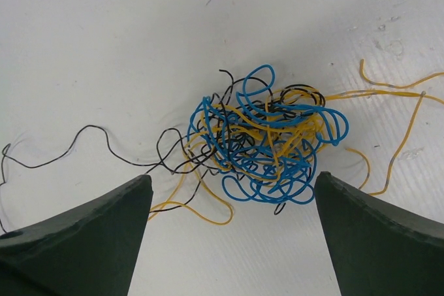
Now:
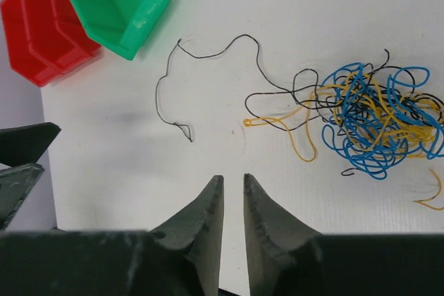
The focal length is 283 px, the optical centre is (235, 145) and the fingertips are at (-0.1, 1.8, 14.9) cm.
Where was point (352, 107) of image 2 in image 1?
[230, 144]
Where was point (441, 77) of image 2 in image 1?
[287, 63]
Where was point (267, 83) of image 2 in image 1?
[132, 167]
